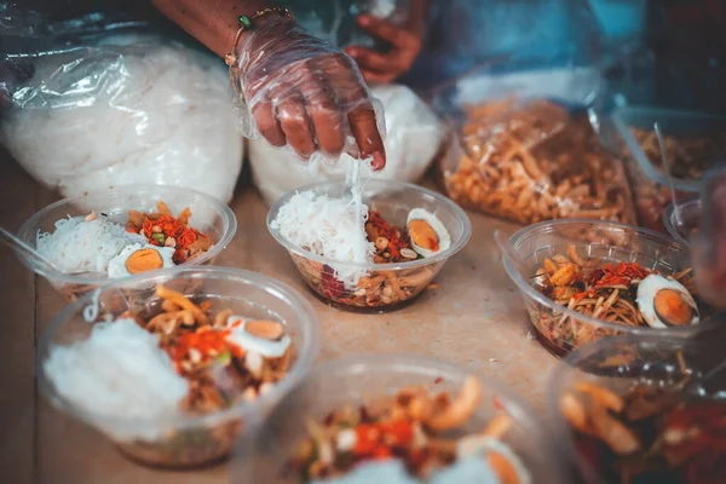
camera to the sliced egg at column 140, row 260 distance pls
60.4 cm.
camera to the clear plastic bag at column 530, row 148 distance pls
77.7 cm.
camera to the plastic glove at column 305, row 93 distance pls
60.6 cm.
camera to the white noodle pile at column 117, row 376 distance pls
49.7 cm.
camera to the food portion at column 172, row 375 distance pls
50.5 cm.
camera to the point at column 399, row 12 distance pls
81.6 cm.
